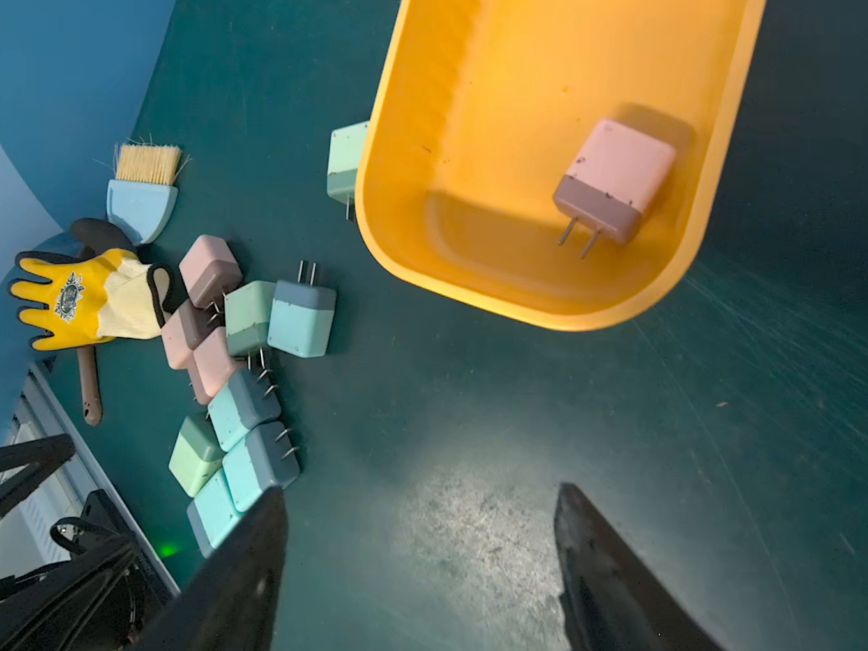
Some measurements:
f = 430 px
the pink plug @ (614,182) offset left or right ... 4 in right
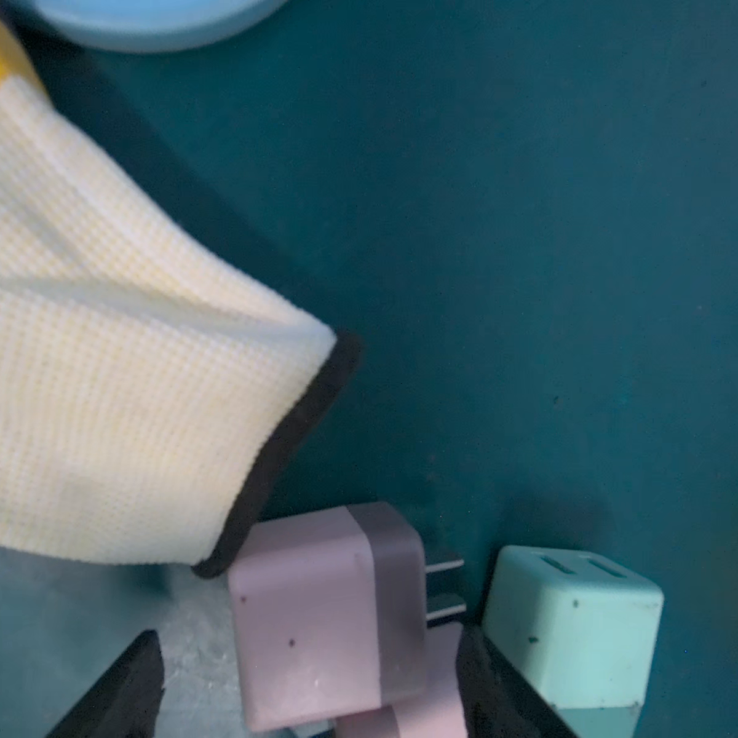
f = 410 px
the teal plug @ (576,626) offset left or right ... 3 in right
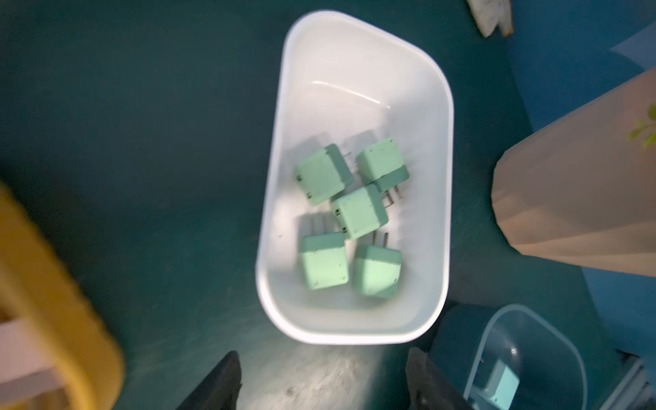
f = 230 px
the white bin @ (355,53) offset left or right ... 1 in right
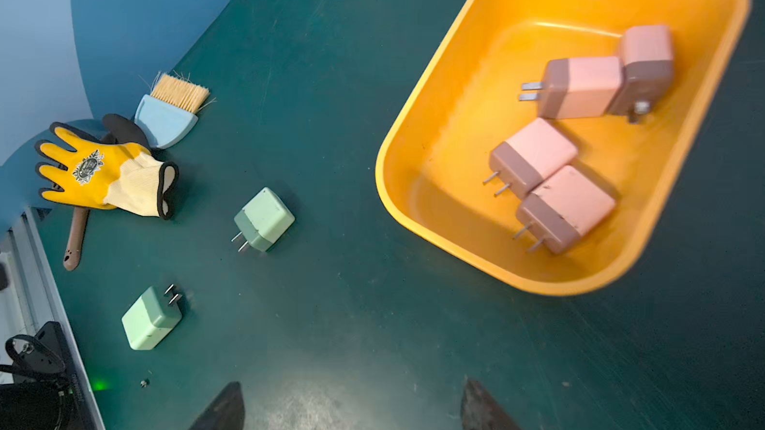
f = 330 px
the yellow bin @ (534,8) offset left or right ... 7 in right
